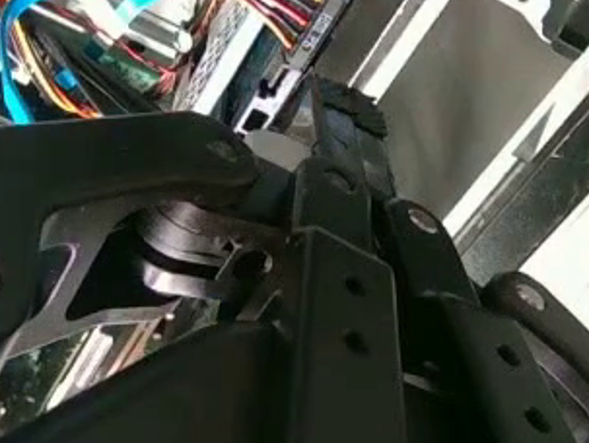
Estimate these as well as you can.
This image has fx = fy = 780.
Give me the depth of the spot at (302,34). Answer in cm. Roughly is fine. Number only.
20

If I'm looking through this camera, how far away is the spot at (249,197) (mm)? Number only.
117

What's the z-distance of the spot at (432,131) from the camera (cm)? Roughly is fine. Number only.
32

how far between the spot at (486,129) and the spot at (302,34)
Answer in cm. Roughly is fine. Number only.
10

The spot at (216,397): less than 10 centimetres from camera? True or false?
true

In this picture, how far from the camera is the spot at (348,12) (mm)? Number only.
206

